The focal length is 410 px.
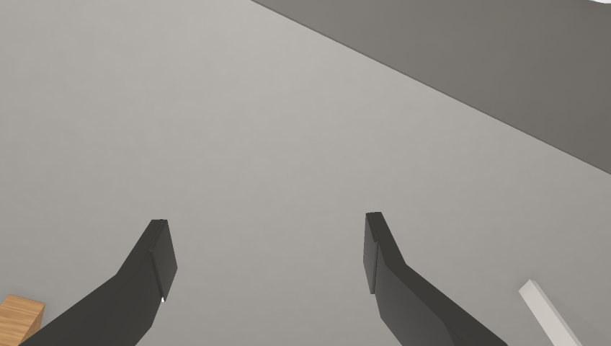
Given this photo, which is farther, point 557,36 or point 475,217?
point 475,217

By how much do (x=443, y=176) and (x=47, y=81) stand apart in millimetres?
1385

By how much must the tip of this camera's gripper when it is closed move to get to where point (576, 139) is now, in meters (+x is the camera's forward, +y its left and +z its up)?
(0.293, -0.307, 0.061)

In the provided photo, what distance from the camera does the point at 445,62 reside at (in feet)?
1.30

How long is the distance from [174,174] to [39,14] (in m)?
0.63

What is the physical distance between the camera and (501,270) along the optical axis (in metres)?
1.77

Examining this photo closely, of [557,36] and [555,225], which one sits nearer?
[557,36]

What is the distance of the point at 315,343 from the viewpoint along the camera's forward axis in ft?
6.44

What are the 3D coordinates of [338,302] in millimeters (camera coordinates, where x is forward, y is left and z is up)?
(1832, -147, -580)

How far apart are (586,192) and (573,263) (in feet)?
1.23

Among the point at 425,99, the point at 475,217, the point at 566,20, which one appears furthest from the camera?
the point at 475,217

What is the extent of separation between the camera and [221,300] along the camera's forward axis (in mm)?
1800

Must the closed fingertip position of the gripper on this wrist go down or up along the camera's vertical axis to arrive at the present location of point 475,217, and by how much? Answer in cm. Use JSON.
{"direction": "down", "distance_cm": 15.1}

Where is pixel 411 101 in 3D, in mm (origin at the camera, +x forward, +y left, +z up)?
(1375, -357, 239)

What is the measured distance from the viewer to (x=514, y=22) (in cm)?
38.0

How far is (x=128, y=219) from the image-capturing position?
1567mm

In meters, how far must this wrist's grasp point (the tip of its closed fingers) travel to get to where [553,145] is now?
0.41

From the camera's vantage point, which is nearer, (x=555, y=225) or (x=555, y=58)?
(x=555, y=58)

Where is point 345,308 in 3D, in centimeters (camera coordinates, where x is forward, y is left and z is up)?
(185.2, -18.1, -61.2)

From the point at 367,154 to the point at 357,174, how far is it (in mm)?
86

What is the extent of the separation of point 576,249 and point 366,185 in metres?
0.98

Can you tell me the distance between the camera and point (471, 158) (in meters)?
1.49

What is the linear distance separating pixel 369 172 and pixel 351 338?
912mm

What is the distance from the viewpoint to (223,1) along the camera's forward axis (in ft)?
3.93

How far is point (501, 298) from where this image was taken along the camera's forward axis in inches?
73.24

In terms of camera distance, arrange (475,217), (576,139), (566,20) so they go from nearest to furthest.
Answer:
1. (566,20)
2. (576,139)
3. (475,217)
